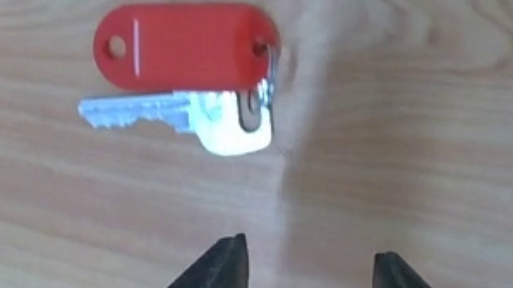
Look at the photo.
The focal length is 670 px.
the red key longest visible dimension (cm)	5
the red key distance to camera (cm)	17
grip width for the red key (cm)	2
